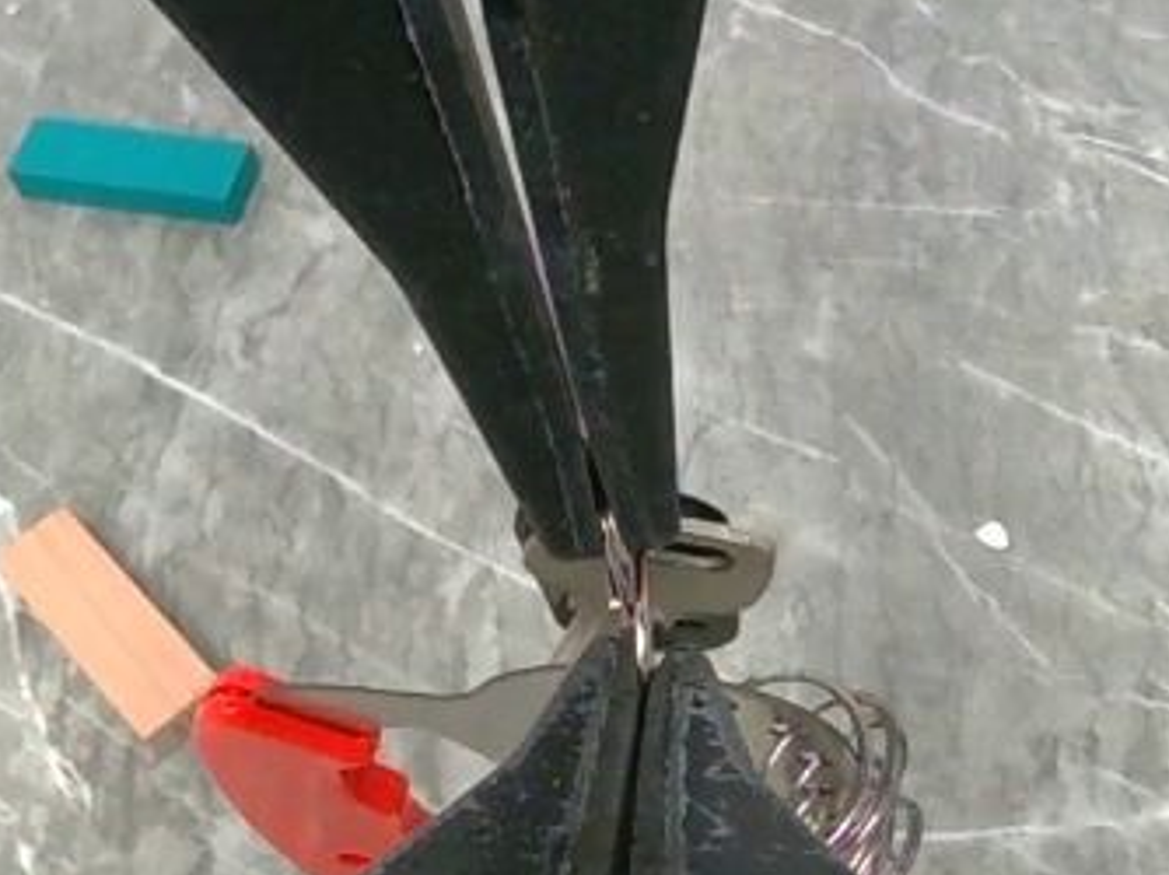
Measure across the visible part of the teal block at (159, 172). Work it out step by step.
Physical span ~ 7.9 cm
Edge pixels: (17, 154), (253, 184)
Apparent span = sqrt((253 - 17)**2 + (184 - 154)**2) = 238 px
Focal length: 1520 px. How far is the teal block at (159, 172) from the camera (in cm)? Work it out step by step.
Distance from the camera = focal length * physical span / apparent span = 1520 * 7.9 / 238 = 50.5 cm
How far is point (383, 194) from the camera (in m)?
0.096
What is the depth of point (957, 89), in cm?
51.4
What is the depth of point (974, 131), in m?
0.504
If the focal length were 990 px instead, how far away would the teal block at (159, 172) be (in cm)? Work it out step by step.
Distance from the camera = focal length * physical span / apparent span = 990 * 7.9 / 238 = 32.9 cm
